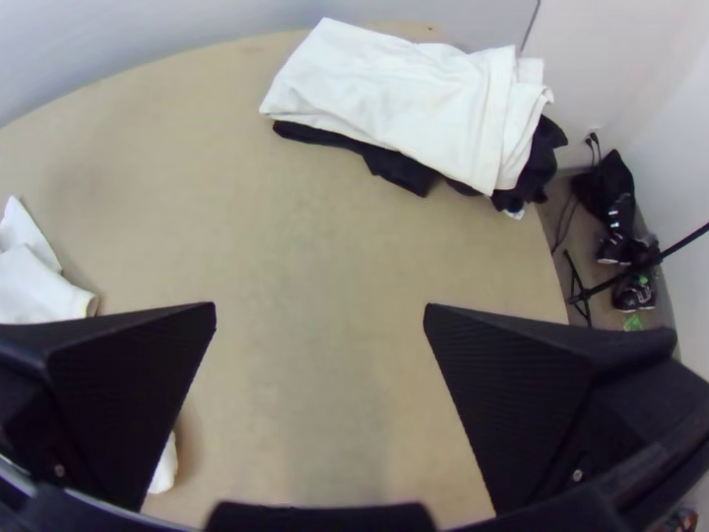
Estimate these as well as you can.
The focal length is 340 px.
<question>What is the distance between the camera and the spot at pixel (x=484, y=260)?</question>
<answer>32.5 cm</answer>
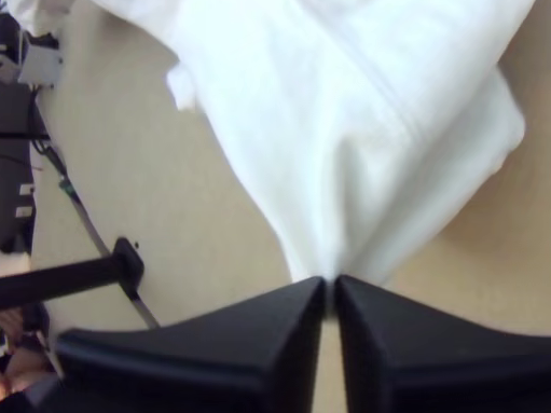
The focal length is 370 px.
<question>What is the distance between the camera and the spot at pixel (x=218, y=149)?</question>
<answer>27.7 cm</answer>
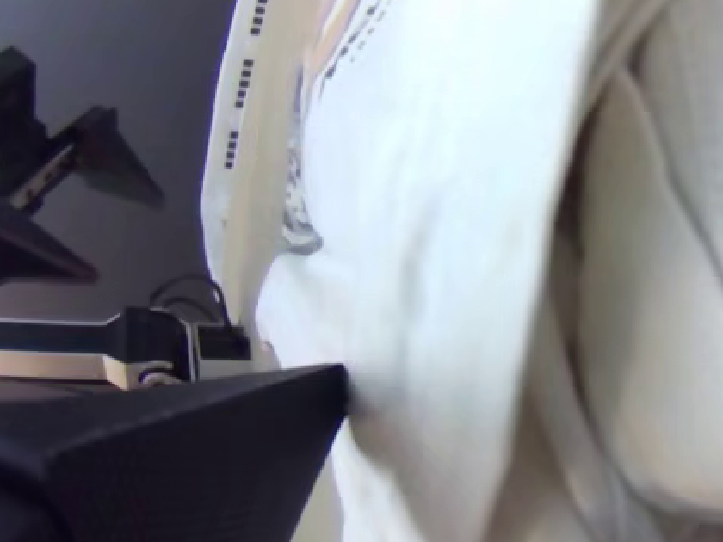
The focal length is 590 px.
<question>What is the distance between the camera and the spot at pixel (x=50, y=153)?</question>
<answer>36.1 cm</answer>
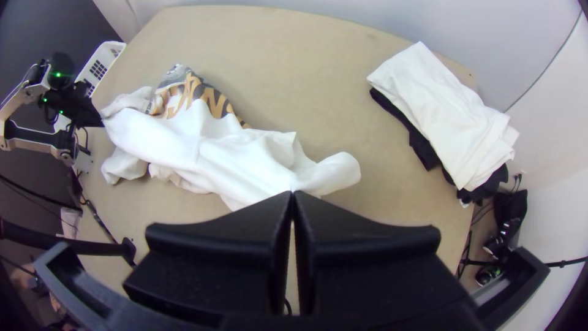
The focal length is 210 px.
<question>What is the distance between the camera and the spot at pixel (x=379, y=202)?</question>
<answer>31.2 cm</answer>
